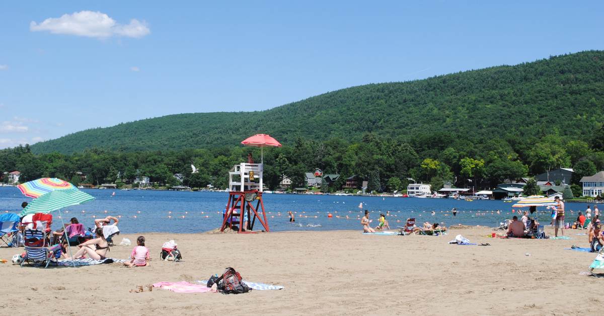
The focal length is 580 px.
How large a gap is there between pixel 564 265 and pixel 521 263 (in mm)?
982

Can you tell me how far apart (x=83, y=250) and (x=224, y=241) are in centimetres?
658

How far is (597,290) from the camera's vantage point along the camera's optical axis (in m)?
10.6

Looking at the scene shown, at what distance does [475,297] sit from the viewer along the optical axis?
9930mm

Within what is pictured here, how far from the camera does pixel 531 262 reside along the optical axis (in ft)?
47.6

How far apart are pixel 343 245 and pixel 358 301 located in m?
9.07

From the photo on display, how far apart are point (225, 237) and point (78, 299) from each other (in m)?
11.9

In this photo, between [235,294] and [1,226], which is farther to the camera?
[1,226]

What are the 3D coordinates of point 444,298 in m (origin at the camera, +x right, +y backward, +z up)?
(2.41, -9.80, -2.38)

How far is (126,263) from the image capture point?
1290 cm

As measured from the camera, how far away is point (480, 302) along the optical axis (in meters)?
9.52

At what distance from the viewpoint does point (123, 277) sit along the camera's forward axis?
11.4 m

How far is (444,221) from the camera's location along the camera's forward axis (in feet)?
139

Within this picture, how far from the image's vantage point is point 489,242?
64.9 ft

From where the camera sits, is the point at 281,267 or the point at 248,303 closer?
the point at 248,303

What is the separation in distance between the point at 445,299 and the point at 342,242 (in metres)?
10.1

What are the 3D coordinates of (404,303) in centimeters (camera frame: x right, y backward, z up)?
(166, -938, -235)

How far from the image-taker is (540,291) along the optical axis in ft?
34.6

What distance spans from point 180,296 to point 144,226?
22.4 m

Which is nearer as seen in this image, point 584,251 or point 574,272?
point 574,272

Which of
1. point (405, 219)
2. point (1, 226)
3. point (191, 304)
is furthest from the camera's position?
point (405, 219)

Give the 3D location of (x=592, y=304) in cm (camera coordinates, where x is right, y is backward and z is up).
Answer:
(471, -938, -238)

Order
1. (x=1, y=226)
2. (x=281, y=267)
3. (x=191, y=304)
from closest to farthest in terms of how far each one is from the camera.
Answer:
1. (x=191, y=304)
2. (x=281, y=267)
3. (x=1, y=226)
